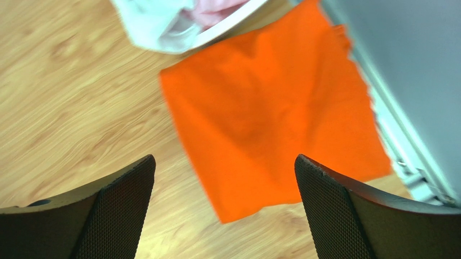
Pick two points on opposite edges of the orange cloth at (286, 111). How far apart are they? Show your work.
True span ≈ 22.7 cm
Opposite edges: (186, 152), (362, 80)
Span in the image = √((362 - 186)² + (152 - 80)²) = 190 px
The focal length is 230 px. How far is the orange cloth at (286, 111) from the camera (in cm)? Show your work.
Distance from the camera = focal length × true span / span in the image = 230 × 22.7 / 190 = 27.5 cm
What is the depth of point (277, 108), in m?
0.291
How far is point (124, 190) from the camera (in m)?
0.102
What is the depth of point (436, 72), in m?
0.282
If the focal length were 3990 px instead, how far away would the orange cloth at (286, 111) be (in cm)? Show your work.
Distance from the camera = focal length × true span / span in the image = 3990 × 22.7 / 190 = 476.7 cm
